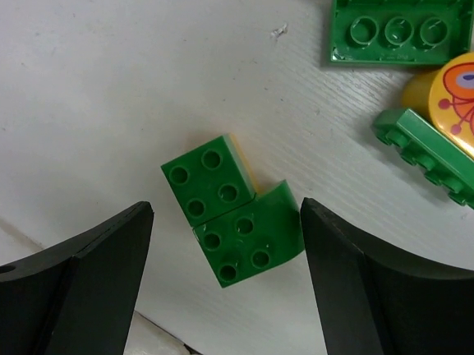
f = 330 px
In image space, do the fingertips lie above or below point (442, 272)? Above
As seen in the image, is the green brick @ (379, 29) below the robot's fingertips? No
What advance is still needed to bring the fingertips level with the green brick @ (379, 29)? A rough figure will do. 0.06 m
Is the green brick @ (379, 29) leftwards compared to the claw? No
